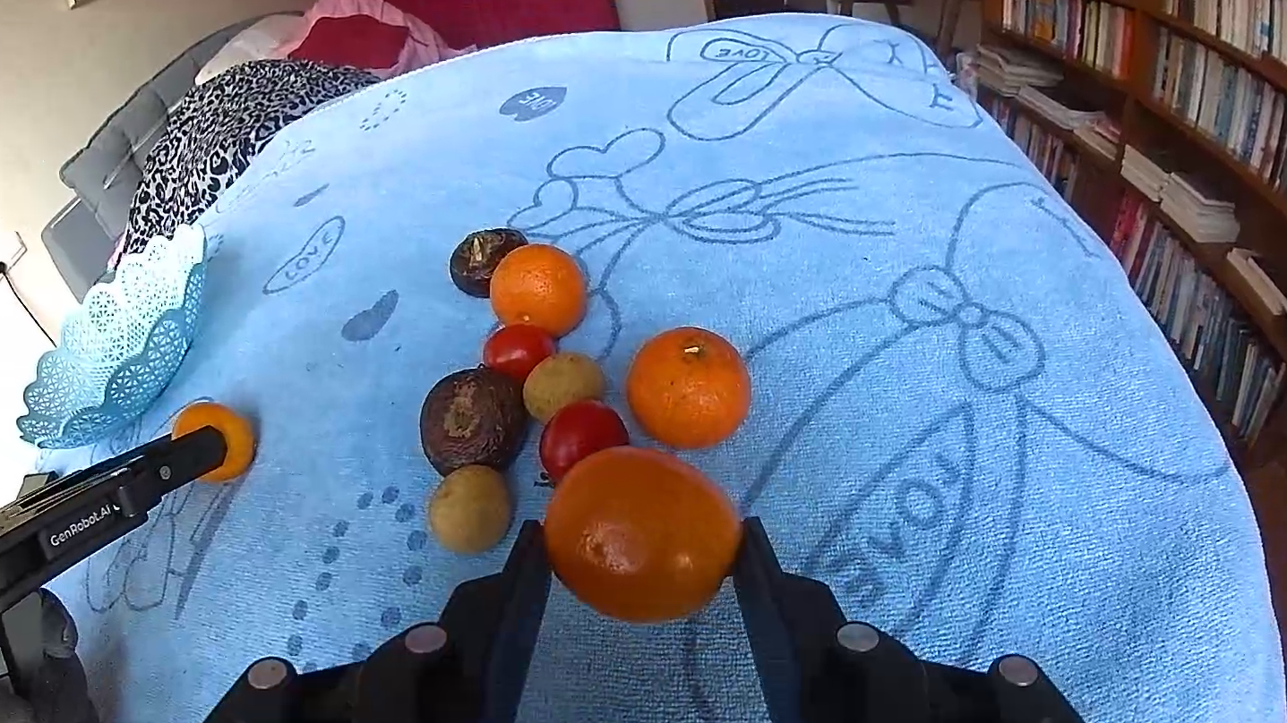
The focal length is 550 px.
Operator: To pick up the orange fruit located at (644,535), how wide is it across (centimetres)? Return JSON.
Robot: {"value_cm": 3.8}
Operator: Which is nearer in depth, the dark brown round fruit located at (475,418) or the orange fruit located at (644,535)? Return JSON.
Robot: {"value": "orange fruit"}
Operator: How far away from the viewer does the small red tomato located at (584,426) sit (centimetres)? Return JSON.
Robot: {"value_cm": 16.4}
